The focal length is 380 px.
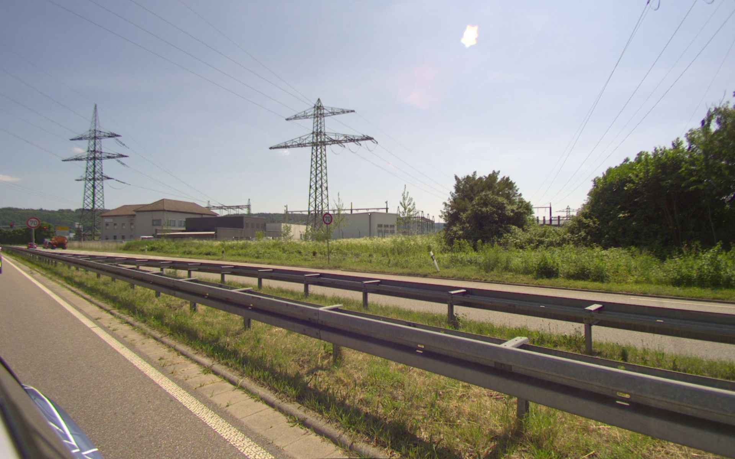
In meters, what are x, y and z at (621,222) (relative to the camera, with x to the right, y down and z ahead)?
(14.11, -0.28, 20.75)

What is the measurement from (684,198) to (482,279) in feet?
40.9

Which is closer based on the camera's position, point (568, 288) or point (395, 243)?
point (568, 288)

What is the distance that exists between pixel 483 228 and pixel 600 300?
1754 cm

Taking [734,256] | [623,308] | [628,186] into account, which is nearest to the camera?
[623,308]

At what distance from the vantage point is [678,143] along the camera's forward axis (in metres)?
18.0

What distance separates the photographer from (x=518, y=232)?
78.8 feet

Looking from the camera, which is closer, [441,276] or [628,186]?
[441,276]

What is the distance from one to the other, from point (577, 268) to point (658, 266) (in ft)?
9.14

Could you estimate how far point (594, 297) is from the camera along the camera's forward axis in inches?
445

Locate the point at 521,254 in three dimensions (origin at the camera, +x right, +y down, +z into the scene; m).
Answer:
(8.14, 1.32, 19.42)

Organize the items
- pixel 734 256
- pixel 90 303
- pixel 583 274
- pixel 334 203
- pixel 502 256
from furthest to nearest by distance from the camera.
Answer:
pixel 334 203 > pixel 502 256 > pixel 583 274 > pixel 734 256 > pixel 90 303

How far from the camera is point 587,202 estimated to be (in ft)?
83.7

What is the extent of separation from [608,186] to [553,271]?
32.7ft

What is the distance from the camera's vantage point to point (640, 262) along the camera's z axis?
14547 mm

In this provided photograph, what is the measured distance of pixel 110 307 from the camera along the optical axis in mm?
7818

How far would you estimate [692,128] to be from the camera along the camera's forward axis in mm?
19555

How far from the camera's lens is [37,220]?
83.8ft

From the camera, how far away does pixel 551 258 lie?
1577 centimetres

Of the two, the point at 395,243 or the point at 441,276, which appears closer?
the point at 441,276

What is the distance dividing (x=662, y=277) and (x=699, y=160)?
9298 mm

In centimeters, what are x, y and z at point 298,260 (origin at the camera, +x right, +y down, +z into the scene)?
(-460, 227, 2745)

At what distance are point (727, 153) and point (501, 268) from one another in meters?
12.2
